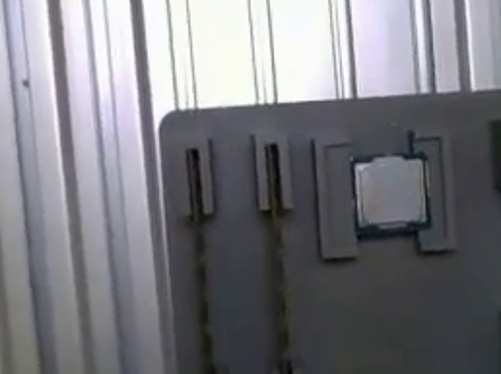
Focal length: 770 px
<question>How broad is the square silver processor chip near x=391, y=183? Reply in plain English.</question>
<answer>Probably around 3.4 centimetres.</answer>
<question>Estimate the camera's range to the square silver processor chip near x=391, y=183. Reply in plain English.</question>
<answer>I'd say 35.8 centimetres.</answer>
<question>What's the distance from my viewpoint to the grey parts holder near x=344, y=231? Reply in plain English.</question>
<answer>Roughly 36.1 centimetres.</answer>
